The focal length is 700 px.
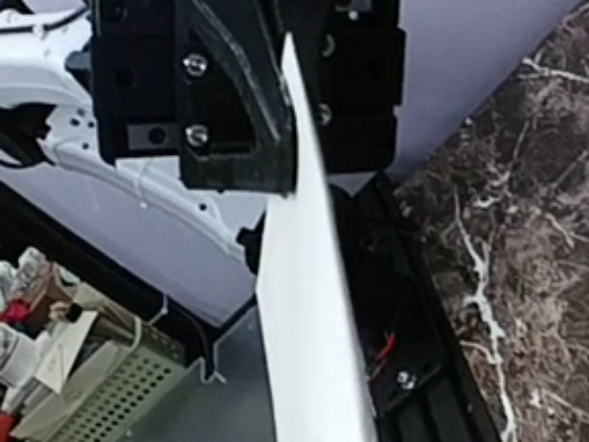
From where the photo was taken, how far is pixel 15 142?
52.6 cm

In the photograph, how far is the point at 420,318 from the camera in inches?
21.46

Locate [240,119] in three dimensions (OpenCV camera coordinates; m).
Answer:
(-0.016, -0.030, 0.207)

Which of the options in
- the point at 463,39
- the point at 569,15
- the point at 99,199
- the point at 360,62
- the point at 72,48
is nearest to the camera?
the point at 360,62

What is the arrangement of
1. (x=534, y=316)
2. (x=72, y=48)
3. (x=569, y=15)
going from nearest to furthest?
(x=72, y=48)
(x=534, y=316)
(x=569, y=15)

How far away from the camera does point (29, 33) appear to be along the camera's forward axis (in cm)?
43.3

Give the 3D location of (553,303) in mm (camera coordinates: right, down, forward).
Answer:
(173, 58, 450)

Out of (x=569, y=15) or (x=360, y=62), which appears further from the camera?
(x=569, y=15)

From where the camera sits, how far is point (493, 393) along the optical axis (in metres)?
0.447

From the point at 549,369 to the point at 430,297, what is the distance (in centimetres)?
15.5

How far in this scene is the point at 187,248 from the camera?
0.786m

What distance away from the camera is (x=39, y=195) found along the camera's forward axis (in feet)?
2.429

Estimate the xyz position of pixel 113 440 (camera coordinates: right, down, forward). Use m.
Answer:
(-0.241, 0.295, 0.888)

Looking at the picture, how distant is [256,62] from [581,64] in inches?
19.21

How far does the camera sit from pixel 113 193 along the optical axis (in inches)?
29.32

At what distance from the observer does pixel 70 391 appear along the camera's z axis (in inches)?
32.24

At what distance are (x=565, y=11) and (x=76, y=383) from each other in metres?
0.704

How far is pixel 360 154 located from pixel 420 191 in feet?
1.509

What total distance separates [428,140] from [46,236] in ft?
1.408

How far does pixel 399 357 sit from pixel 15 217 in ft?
1.457

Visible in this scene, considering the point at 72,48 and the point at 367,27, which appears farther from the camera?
the point at 72,48

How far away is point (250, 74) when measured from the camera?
0.168 m

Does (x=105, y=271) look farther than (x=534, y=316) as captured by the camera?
Yes
